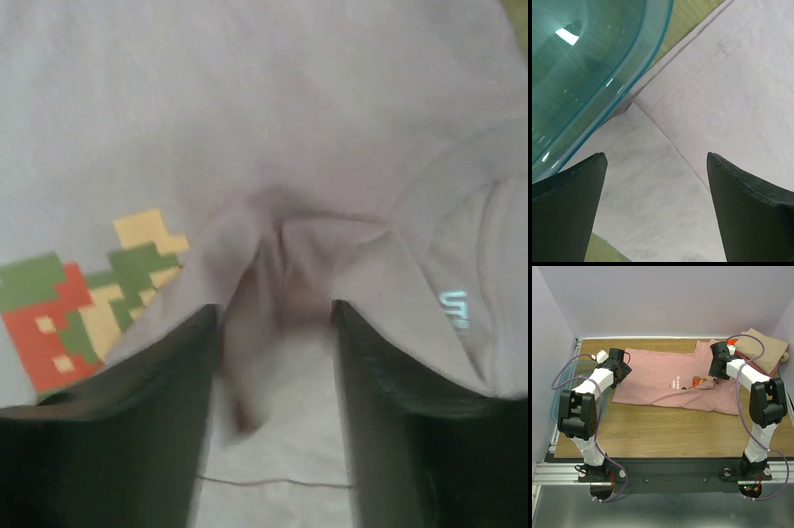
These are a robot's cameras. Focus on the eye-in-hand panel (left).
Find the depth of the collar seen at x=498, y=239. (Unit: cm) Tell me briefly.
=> Close to 20.4 cm.
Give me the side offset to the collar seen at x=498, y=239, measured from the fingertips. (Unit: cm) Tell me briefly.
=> 9.8 cm to the right or so.
